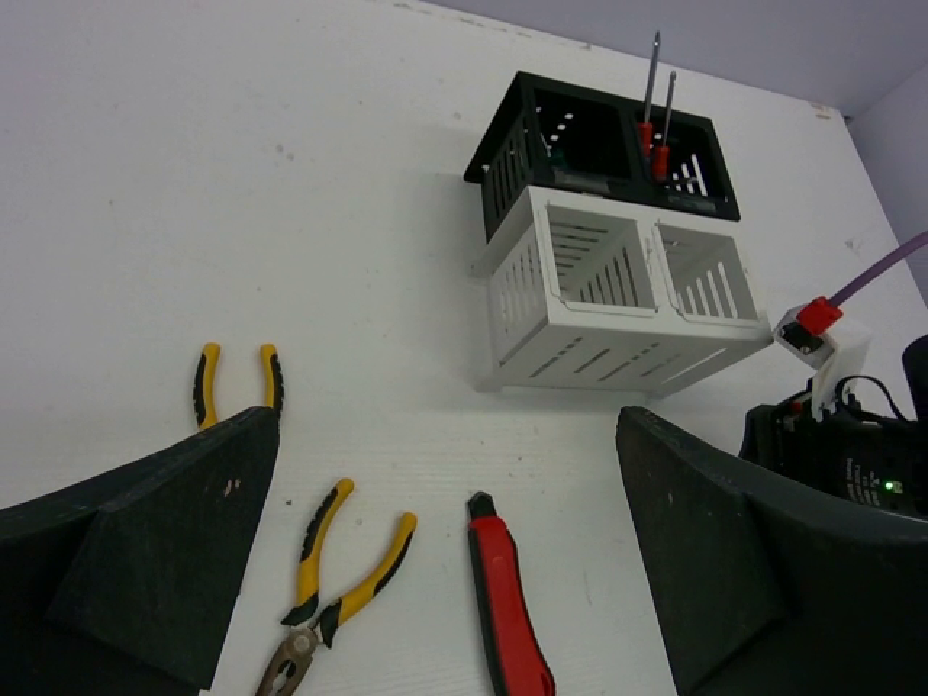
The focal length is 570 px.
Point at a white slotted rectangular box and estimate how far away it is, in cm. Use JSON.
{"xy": [614, 293], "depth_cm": 42.6}
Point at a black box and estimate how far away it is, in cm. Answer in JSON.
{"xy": [561, 137], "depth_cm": 47.2}
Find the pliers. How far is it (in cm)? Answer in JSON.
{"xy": [292, 660], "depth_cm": 33.9}
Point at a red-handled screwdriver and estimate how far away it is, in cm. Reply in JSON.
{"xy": [661, 152], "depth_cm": 45.5}
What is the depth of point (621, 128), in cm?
44.4
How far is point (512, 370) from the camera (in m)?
0.426
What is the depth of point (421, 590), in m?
0.386
